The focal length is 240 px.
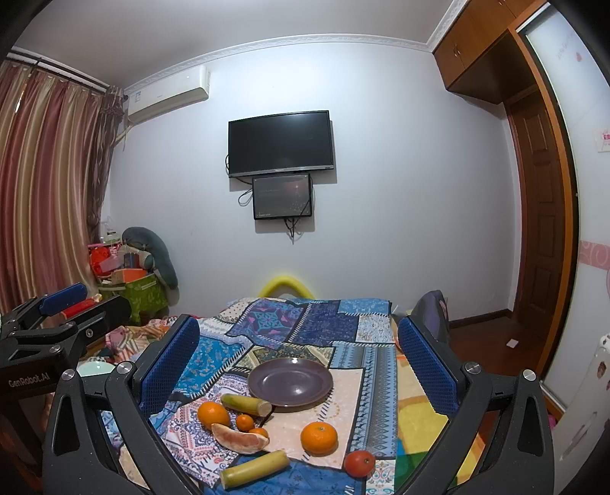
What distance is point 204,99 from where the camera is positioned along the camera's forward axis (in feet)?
4.96

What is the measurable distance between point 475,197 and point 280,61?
187.0 cm

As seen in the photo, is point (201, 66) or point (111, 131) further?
point (111, 131)

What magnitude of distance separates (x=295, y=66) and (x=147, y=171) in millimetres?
1495

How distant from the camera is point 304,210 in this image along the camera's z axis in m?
1.50

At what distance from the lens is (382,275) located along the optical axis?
1.59 meters

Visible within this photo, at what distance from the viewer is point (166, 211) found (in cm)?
166.7

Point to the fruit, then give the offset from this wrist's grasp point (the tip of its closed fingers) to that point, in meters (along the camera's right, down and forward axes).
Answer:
(319, 438), offset (0.033, 0.261, 0.161)

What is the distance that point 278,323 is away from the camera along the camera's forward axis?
2.627ft

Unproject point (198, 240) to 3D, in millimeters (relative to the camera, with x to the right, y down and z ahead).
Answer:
(-752, -90, 1673)

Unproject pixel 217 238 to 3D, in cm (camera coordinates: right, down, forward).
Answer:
(-58.7, -9.8, 166.0)

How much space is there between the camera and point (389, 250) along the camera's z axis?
61.48 inches

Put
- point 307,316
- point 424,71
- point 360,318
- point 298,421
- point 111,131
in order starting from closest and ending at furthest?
point 298,421 < point 360,318 < point 307,316 < point 424,71 < point 111,131

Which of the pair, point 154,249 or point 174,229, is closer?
point 154,249

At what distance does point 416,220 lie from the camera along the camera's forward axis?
4.963 feet

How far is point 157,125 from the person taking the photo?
62.09 inches

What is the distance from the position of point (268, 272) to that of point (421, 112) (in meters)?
1.69

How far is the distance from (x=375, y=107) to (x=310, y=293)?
144.4 centimetres
